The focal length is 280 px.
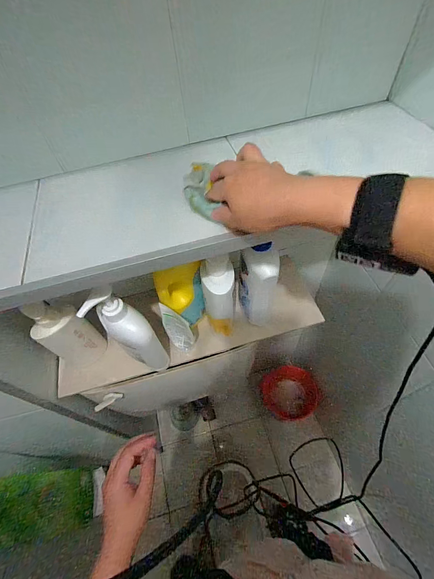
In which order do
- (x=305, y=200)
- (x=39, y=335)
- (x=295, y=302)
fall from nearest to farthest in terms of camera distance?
(x=305, y=200), (x=39, y=335), (x=295, y=302)

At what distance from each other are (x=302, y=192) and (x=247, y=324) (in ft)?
1.458

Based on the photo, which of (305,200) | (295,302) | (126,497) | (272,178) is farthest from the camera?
(295,302)

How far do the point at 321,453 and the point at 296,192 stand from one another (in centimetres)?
78.5

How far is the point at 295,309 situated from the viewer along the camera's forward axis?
26.66 inches

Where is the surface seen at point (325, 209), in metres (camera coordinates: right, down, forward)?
(0.084, -0.062, 0.217)

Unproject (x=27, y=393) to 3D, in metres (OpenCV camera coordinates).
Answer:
(-0.354, 0.194, 0.525)

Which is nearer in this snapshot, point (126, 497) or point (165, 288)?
point (126, 497)

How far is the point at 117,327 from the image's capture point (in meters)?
0.469

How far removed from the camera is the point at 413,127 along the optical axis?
43.9cm

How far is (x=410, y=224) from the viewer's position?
18.3 centimetres

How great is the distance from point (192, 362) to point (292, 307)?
0.269 meters

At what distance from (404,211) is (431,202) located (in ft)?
0.049

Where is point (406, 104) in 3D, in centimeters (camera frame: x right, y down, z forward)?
(31.5, -30.7, 46.7)

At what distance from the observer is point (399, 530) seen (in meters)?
0.534

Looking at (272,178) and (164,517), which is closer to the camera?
(272,178)

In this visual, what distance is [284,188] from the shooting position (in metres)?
0.243

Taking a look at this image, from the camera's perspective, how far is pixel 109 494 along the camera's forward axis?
1.143 feet

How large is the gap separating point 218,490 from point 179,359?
459mm

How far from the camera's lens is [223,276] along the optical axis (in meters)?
0.482

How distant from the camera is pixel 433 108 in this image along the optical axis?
1.404 ft

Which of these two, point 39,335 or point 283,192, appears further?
point 39,335

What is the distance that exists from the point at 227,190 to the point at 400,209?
0.500ft
